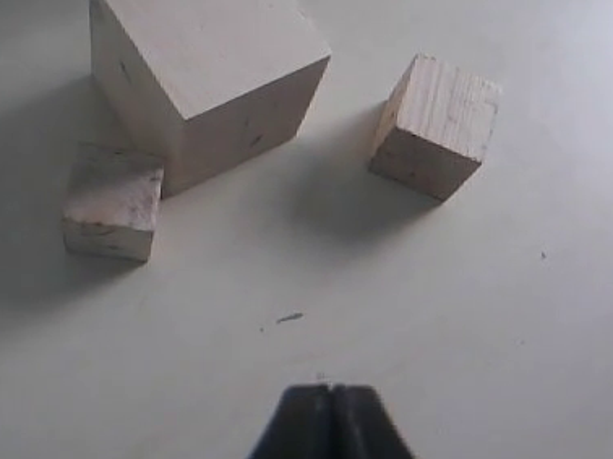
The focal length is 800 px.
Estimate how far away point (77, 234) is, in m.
0.357
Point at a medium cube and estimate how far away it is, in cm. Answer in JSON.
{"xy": [208, 57], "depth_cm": 34.6}
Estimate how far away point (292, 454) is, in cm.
9.4
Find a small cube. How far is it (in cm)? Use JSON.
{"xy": [435, 130], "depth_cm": 39.6}
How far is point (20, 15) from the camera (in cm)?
41.9
